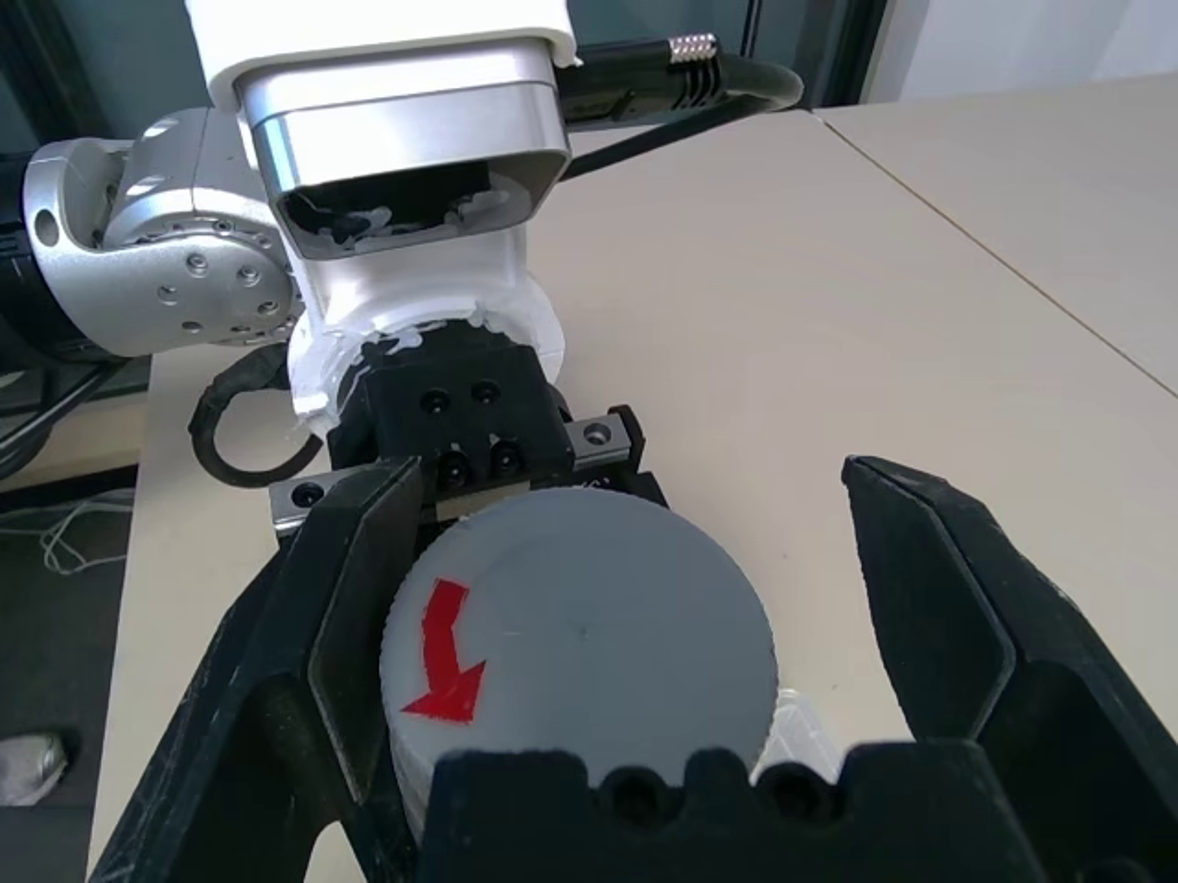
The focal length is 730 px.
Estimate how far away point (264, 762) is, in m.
0.07
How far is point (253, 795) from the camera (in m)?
0.07
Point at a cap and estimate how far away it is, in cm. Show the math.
Position in the image: (580, 644)
Edges: (382, 686), (762, 605)
Apparent size = √((762 - 382)² + (686 - 605)²) = 389 px
Physical size ≈ 5.1 cm
Distance = focal length × physical size / apparent size = 730 × 5.1 / 389 = 9.6 cm
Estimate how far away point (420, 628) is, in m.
0.09
